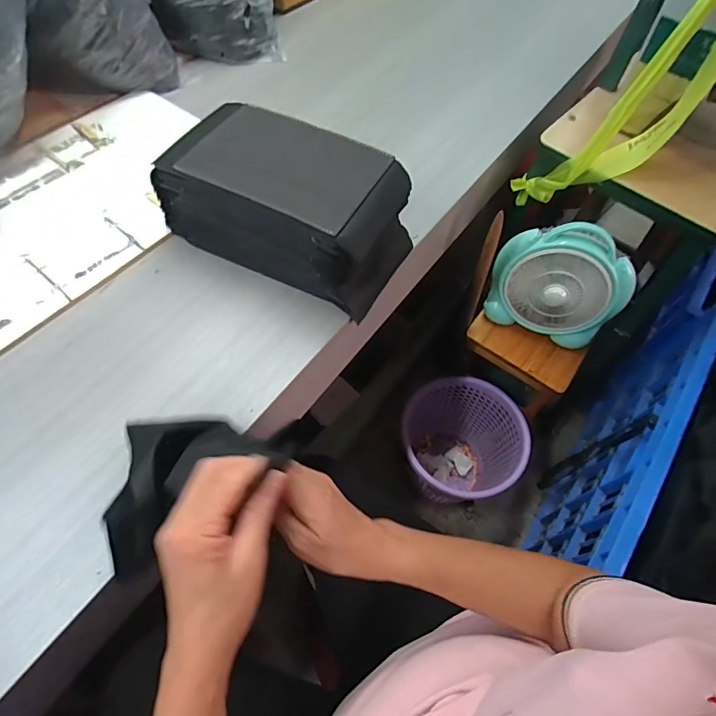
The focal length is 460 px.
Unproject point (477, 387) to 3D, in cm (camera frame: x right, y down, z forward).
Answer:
(27.7, 6.9, 106.1)

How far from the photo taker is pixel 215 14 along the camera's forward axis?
0.80 meters

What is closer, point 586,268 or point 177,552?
point 177,552

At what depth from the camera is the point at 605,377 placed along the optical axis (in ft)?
3.98

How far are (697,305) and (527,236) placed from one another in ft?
1.26

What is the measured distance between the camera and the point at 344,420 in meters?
1.08

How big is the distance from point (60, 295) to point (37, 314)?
1.39 inches

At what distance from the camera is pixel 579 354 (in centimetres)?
92.3

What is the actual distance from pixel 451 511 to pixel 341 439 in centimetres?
35.6

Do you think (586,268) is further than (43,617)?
Yes

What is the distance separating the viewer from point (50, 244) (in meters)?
0.61

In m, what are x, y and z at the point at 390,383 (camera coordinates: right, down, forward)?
(0.081, 0.065, 1.140)

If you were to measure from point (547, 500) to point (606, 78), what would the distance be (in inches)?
35.70

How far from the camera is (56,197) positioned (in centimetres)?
66.2

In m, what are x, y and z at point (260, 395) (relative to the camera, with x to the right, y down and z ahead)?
(-0.113, 0.043, 0.531)

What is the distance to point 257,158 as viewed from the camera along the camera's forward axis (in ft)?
1.65

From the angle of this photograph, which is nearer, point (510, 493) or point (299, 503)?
point (299, 503)

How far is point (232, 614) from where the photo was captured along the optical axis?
0.29 metres

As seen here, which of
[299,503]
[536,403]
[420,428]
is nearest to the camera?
[299,503]

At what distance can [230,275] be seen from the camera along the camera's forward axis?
60.9cm

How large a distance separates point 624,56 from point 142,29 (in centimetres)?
81.6

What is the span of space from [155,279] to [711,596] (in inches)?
31.79

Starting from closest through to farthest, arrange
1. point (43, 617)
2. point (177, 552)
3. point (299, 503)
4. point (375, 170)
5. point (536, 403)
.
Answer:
1. point (177, 552)
2. point (299, 503)
3. point (43, 617)
4. point (375, 170)
5. point (536, 403)
